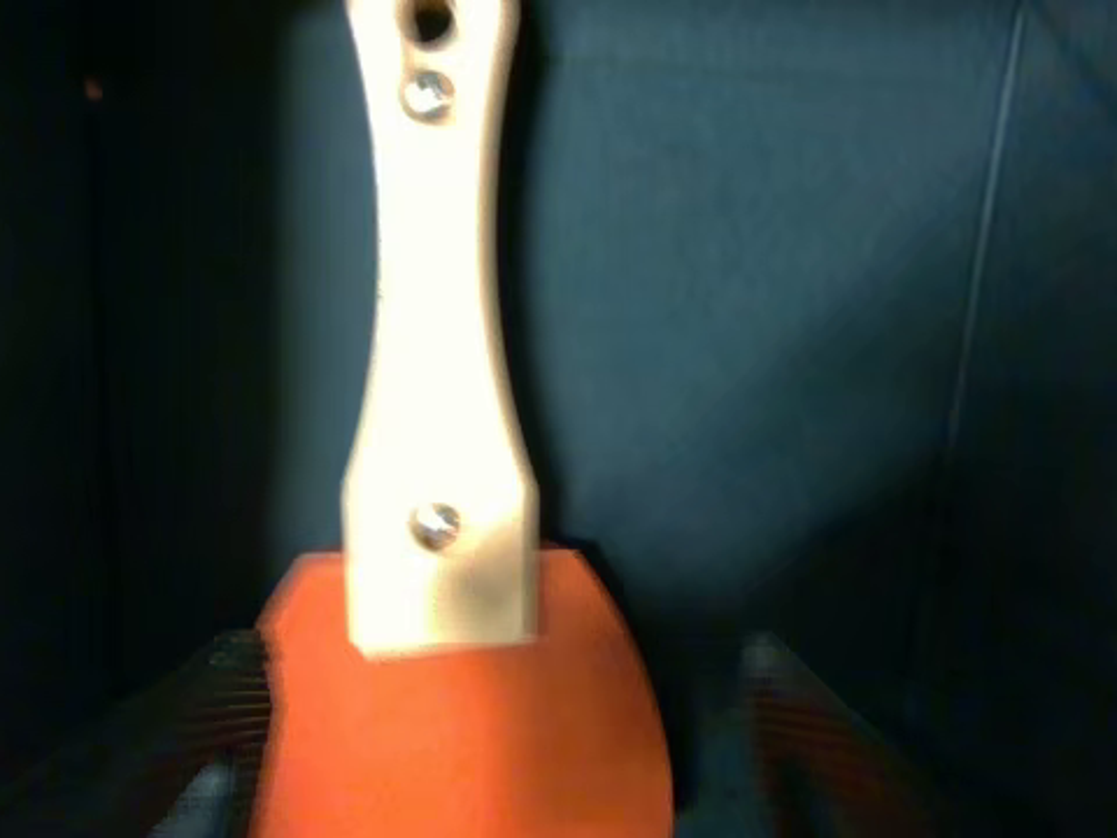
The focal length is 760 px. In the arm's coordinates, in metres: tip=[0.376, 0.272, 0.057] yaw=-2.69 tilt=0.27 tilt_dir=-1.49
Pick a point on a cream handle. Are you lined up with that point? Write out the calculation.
Cream handle: at (436, 487)
Where the gripper would land: (480, 553)
Gap right in the image ~ -0.008 m
Gap up in the image ~ 0.013 m
Image right, in the arm's axes = (cos(yaw), sin(yaw)) = (cos(-2.69), sin(-2.69)) = (-0.900, -0.436)
Image up, in the arm's axes = (-sin(yaw), cos(yaw)) = (0.436, -0.900)
Move = gap right * image right + gap up * image up = -0.008 * (-0.900, -0.436) + 0.013 * (0.436, -0.900) = (0.013, -0.008) m
Goal = tip + move = (0.376, 0.272) + (0.013, -0.008) = (0.389, 0.264) m
Distance to move = sqrt(0.013**2 + (-0.008)**2) = 0.015 m
Lined up (within 0.02 m)? 0.015 < 0.02, so yes
